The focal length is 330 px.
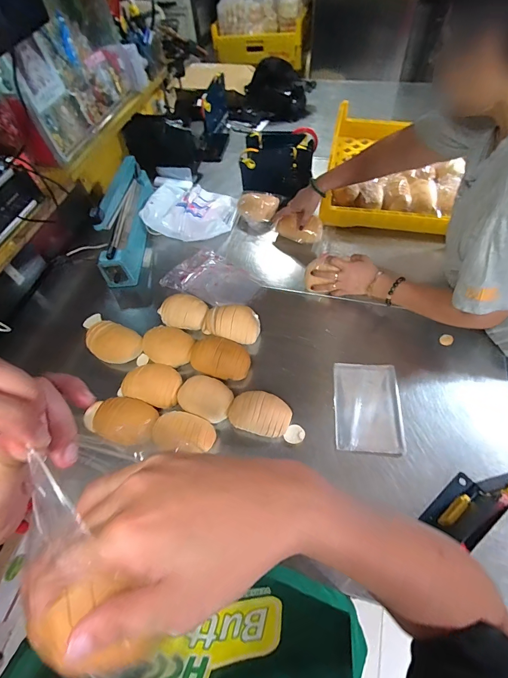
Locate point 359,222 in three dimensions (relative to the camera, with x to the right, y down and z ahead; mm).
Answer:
(290, -319, 897)

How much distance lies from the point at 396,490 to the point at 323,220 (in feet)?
2.260

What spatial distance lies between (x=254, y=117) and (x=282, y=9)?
1045 mm

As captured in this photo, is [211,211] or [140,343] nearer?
[140,343]

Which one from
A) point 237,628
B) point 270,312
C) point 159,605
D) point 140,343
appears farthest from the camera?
point 270,312

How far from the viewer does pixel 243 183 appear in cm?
101.6

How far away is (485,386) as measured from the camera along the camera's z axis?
4.346 ft

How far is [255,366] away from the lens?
767 mm

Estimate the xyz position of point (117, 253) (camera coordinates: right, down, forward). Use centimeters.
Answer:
(-34.7, -21.7, 83.1)

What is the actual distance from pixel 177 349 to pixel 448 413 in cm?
59.5

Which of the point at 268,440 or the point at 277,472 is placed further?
the point at 268,440

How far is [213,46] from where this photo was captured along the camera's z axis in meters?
1.733

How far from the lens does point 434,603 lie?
0.211 m

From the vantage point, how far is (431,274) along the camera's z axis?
0.868 m

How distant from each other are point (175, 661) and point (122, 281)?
30.70 inches

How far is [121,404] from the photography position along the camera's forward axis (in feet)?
2.232

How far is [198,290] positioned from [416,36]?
0.663 meters

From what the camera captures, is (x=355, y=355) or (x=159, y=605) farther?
(x=355, y=355)

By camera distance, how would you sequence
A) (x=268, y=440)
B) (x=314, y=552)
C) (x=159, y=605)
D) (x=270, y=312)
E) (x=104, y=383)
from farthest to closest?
(x=104, y=383)
(x=270, y=312)
(x=268, y=440)
(x=314, y=552)
(x=159, y=605)

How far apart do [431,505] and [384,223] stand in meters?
0.677

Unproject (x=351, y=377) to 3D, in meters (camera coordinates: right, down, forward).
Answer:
(0.210, 0.082, 0.702)

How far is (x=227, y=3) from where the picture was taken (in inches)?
65.31

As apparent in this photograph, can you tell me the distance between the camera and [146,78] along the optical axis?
1.008 metres
